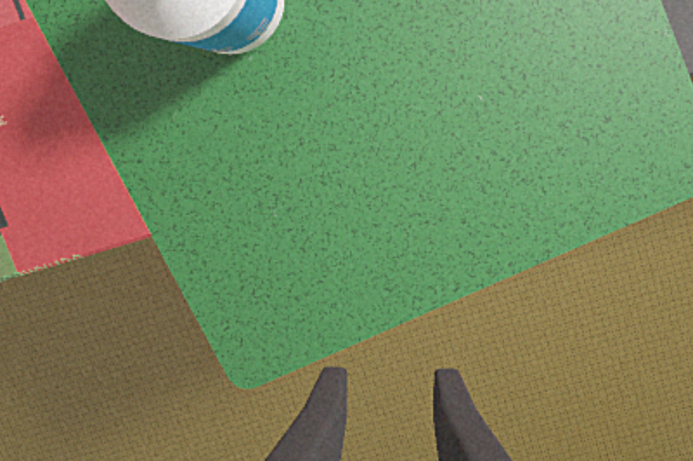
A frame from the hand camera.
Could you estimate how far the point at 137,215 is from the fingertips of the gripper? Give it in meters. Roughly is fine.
Around 0.22 meters, I'd say.
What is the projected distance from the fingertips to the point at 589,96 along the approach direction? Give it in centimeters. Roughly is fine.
17 centimeters forward.
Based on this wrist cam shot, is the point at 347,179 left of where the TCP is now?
Yep
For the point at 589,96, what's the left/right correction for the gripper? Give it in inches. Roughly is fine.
Best guess: 4 inches to the right.
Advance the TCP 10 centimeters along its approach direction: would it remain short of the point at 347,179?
Yep
